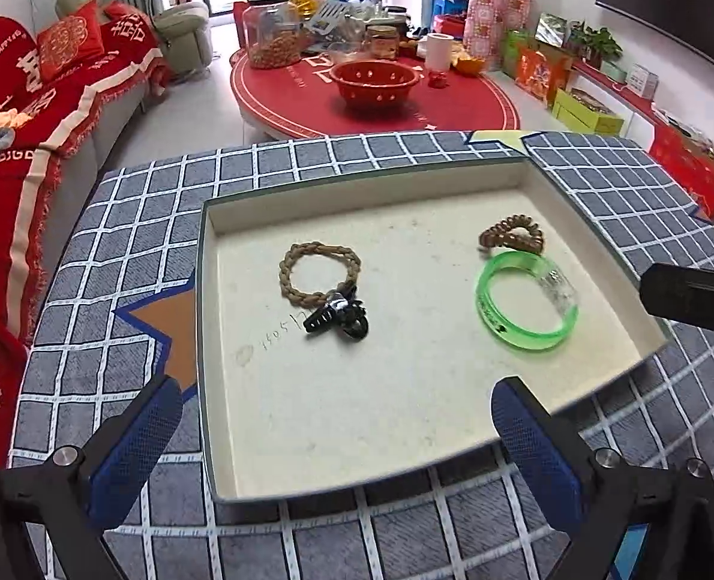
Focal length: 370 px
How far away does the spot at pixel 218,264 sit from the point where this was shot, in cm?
Depth: 26.1 centimetres.

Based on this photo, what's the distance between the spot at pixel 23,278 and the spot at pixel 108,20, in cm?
They're about 201.9 centimetres apart.

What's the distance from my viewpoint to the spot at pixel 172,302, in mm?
Maybe 240 millimetres.

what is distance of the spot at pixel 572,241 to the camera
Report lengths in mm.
Around 276 millimetres.

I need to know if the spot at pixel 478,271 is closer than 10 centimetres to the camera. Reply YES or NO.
NO

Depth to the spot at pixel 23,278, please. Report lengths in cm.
Maybe 58.7 centimetres.

